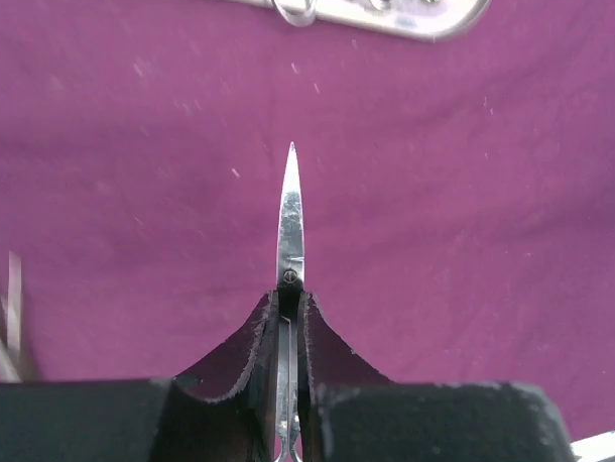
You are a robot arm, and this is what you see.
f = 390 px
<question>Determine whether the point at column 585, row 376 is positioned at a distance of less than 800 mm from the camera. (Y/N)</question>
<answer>Y</answer>
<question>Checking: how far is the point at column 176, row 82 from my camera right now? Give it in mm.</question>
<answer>191 mm</answer>
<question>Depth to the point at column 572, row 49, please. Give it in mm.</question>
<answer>232 mm</answer>
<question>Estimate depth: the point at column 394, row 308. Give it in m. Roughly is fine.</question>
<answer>0.26 m</answer>
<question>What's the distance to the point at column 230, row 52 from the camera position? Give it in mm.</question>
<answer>192 mm</answer>
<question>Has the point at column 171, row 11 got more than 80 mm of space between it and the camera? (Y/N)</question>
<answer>Y</answer>
